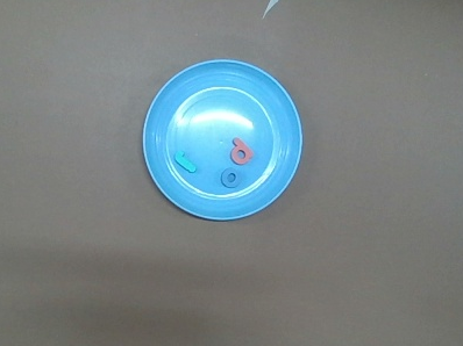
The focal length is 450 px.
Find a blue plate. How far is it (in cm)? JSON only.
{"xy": [214, 123], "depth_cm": 57.4}
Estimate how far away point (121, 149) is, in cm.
57.4
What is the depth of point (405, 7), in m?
0.58
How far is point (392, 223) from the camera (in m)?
0.60
